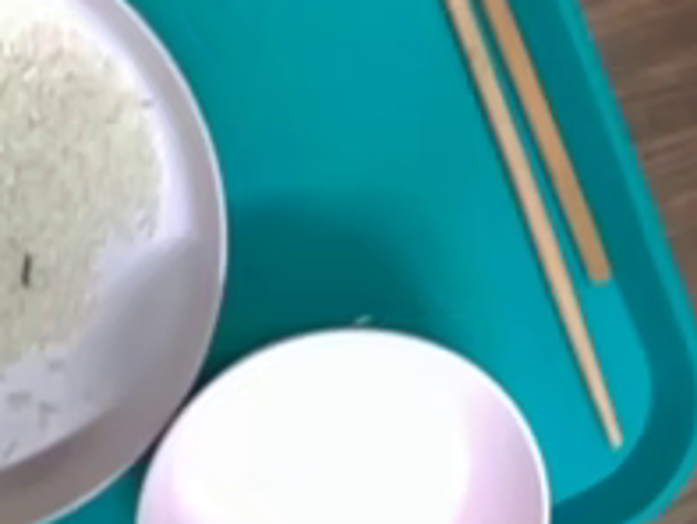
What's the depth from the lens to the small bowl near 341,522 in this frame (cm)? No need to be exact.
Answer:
36cm
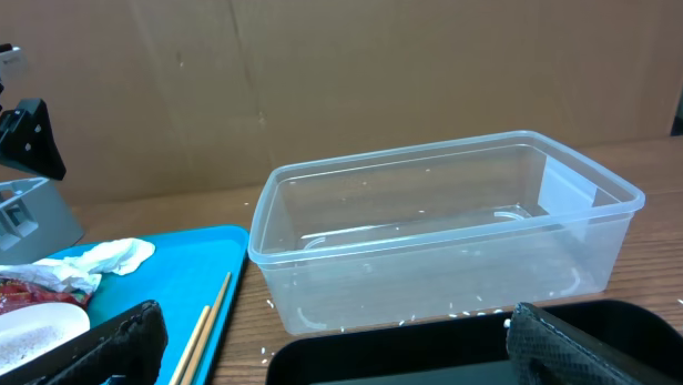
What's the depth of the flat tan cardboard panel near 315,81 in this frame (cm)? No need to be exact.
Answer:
56cm
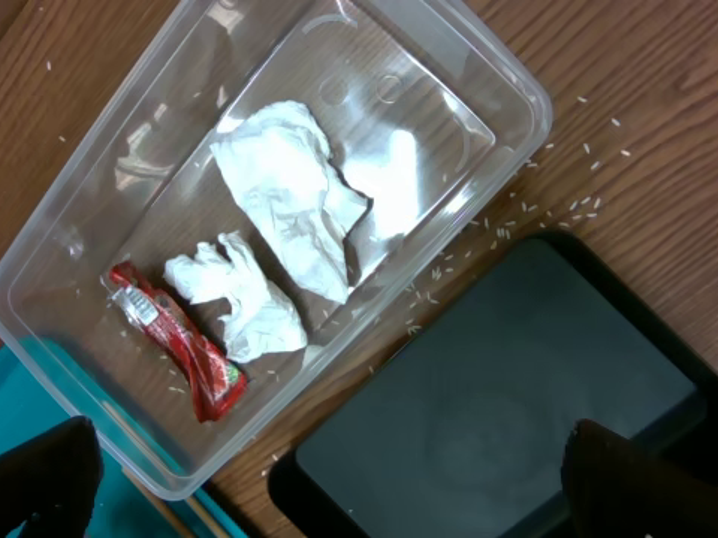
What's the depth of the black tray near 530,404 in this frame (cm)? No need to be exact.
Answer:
34cm
